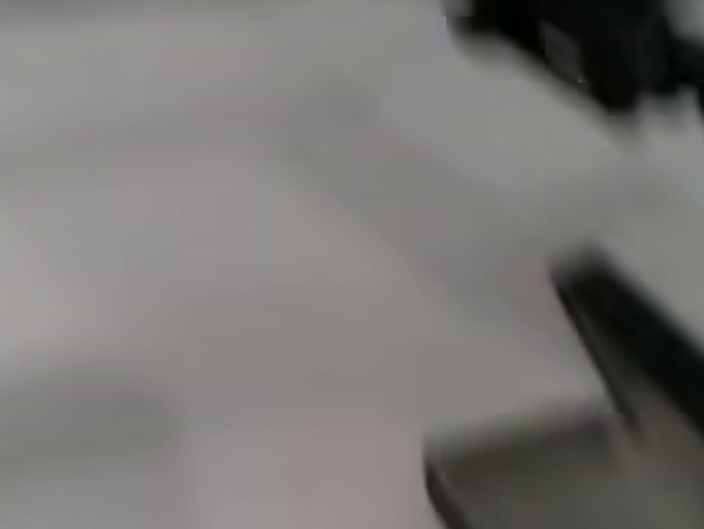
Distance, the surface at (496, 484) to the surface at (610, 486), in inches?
Looks like 1.4in.
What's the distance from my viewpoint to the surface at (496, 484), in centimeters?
Estimated at 39.1cm.
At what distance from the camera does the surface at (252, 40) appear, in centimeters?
Close to 73.4cm.
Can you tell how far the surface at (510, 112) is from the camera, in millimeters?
634mm.
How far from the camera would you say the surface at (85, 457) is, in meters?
It's roughly 0.415m from the lens.
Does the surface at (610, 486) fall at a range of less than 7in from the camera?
No.
